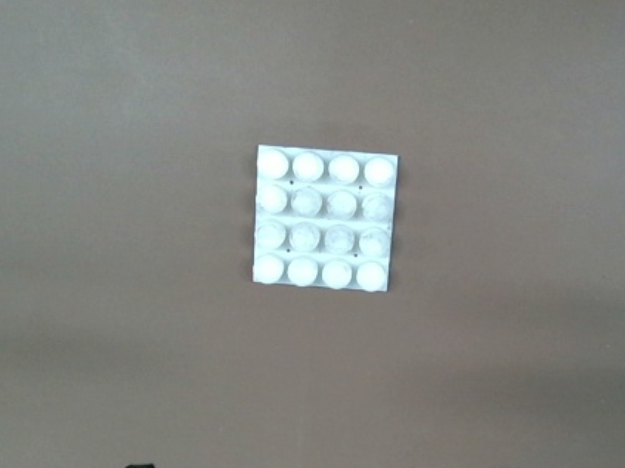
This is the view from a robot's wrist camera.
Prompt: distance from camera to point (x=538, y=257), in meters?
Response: I'd say 0.519 meters.

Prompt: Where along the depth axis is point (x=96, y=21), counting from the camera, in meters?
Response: Point (x=96, y=21) sits about 0.539 meters away.

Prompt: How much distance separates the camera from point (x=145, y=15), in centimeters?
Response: 53.4 centimeters or so.

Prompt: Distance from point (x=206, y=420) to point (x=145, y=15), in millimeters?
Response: Roughly 384 millimeters.

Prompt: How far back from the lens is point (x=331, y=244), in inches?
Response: Somewhere near 20.9 inches.

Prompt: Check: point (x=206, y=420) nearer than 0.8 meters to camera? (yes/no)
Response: Yes

